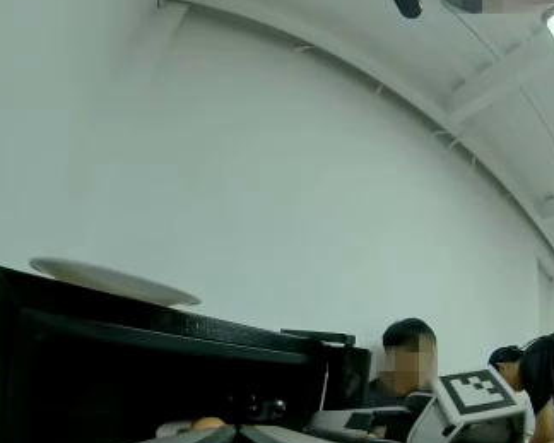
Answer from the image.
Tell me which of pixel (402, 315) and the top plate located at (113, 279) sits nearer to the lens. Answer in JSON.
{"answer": "top plate located at (113, 279)"}
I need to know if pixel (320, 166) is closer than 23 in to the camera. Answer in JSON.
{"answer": false}
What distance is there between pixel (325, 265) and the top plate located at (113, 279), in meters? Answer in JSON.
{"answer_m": 1.080}
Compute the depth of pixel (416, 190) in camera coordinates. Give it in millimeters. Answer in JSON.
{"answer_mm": 1600}
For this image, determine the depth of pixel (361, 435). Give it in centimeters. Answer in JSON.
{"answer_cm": 16.1}
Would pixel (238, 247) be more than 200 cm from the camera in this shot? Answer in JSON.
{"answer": false}
